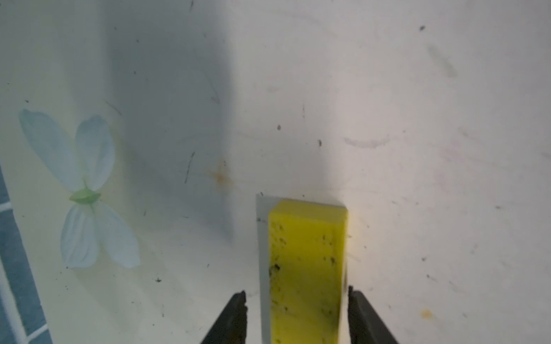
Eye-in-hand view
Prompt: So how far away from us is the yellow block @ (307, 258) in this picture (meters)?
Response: 0.086 m.

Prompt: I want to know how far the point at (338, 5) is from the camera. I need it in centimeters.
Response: 7.6 cm.

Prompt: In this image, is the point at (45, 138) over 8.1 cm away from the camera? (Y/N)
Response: Y.

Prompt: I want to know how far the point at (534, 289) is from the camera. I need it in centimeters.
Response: 7.4 cm.

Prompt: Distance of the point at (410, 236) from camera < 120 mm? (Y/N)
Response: Y.

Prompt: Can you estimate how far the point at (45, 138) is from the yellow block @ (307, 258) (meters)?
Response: 0.175 m.

